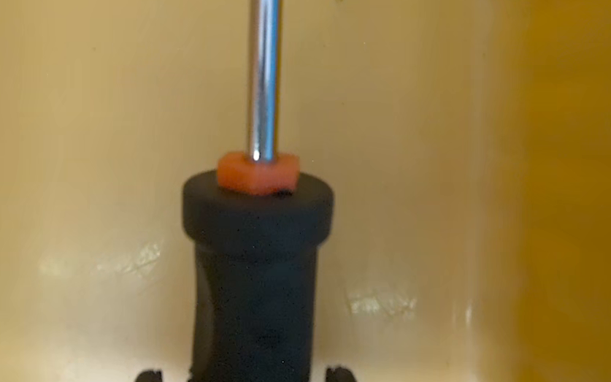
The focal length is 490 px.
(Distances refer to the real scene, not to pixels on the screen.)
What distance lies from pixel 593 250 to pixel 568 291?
0.012m

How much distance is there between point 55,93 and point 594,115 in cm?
12.0

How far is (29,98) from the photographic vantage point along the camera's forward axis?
11.5 cm

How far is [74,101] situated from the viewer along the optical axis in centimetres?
11.7

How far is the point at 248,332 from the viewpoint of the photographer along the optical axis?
0.086 metres

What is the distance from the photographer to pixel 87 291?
0.417 ft

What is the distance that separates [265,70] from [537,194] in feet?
0.230

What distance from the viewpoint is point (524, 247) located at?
0.125 meters

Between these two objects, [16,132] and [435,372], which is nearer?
[16,132]

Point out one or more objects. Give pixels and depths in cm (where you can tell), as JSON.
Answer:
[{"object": "bin floor", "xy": [73, 71], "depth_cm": 11.6}, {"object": "handle", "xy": [256, 299]}]

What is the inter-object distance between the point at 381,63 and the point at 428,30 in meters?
0.014

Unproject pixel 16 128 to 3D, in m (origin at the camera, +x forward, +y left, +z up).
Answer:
(0.116, 0.072, 0.015)

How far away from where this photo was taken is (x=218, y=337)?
0.086 m

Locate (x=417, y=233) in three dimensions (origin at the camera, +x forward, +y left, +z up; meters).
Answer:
(0.135, -0.029, -0.009)

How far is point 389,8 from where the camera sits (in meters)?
0.123

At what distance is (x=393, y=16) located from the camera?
124mm

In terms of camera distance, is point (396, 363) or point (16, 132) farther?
point (396, 363)
